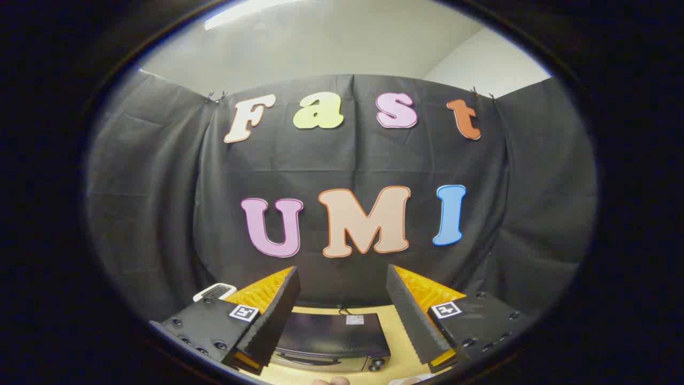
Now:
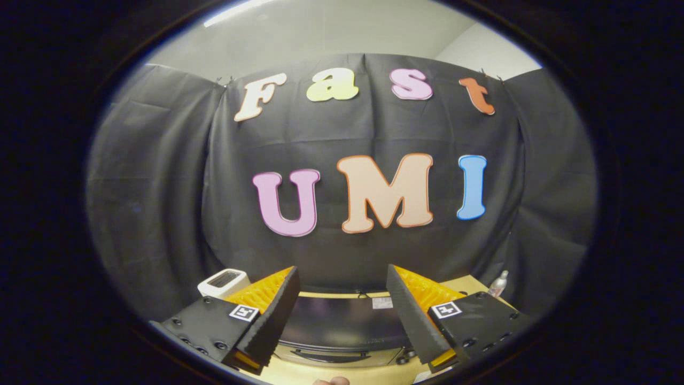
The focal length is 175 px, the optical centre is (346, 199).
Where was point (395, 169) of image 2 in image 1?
[373, 201]
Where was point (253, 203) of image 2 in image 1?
[241, 224]
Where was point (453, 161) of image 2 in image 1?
[431, 192]
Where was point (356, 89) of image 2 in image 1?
[341, 117]
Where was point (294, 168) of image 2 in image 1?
[279, 196]
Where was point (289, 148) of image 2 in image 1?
[275, 176]
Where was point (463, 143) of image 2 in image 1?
[443, 172]
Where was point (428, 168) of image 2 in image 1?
[405, 199]
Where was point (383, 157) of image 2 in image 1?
[363, 188]
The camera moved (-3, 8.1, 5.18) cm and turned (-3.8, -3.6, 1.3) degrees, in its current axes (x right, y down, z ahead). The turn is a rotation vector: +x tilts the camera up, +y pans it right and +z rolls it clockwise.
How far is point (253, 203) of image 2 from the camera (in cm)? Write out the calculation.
Match in image 1: (241, 224)
Lens distortion: too large to triangulate
Depth ≈ 67.0 cm
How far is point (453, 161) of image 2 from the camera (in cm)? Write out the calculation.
Match in image 1: (431, 192)
Lens distortion: too large to triangulate
Depth ≈ 58.7 cm
